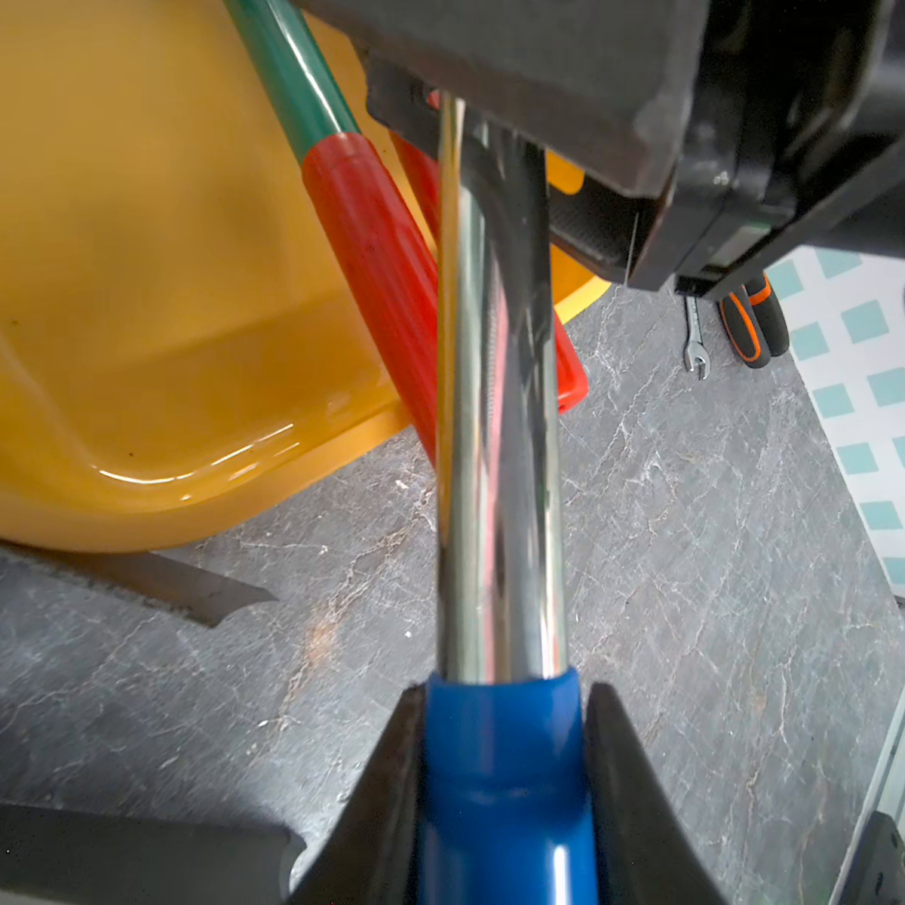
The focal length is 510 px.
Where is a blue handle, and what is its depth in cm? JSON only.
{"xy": [505, 840], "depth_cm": 7.3}
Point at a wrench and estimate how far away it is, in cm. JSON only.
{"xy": [696, 360], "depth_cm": 36.4}
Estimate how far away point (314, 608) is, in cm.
19.7
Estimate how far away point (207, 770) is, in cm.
17.0
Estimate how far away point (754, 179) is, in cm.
7.4
